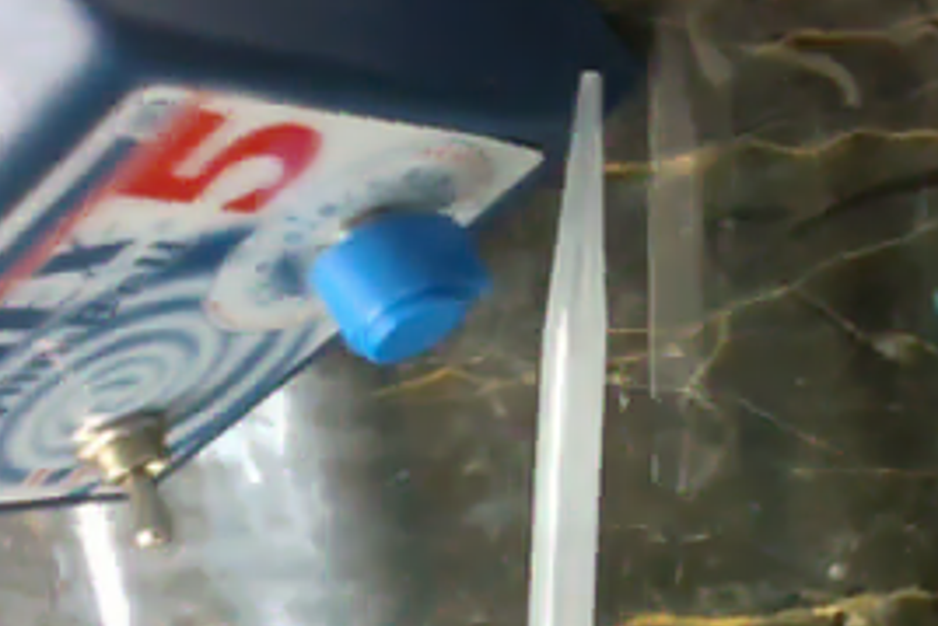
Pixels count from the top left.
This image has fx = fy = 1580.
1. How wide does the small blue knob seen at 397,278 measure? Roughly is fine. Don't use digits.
Twenty-four millimetres.
